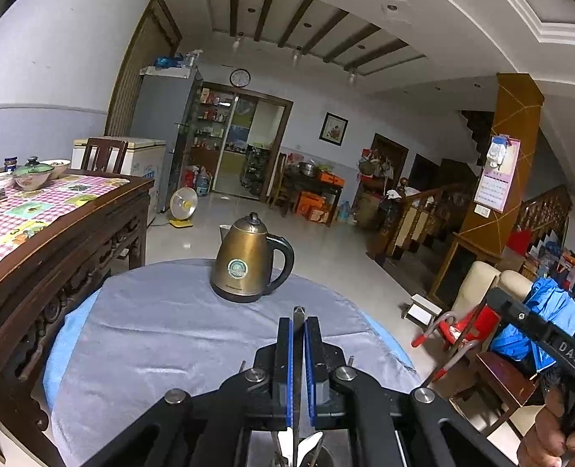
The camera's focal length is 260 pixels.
In camera coordinates, the spot at column 368, row 119 has a depth of four hundred seventy-five centimetres.
Measured point to point, the grey cloth at column 149, row 339 and the spot at column 287, row 134 are four hundred sixty-nine centimetres apart.
The actual distance between the spot at column 333, row 251 and the kettle at column 249, row 264 is close to two hundred seventy-three centimetres.
For the spot at column 176, row 100 versus the grey cloth at column 149, row 339, closer to the camera is the grey cloth at column 149, row 339.
The spot at column 104, row 368 appears at a camera distance of thirty-three centimetres.
The spot at column 226, row 55 is at a depth of three hundred eighty-one centimetres.
